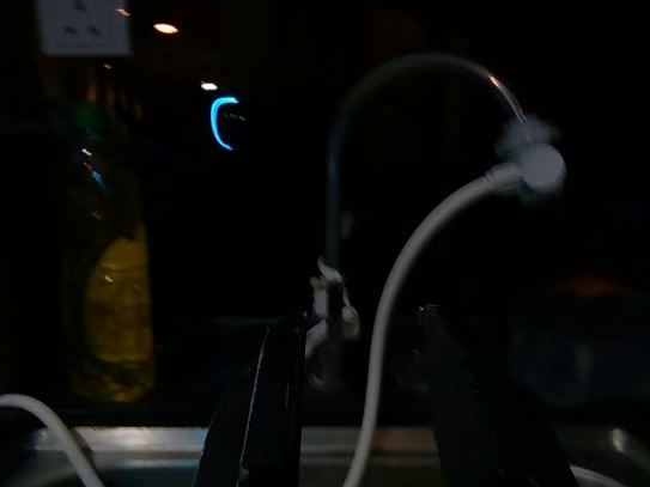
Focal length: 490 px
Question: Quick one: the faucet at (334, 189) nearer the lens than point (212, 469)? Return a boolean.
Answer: false

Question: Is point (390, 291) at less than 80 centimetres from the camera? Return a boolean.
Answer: true

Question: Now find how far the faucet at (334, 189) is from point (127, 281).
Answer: Somewhere around 207 millimetres.

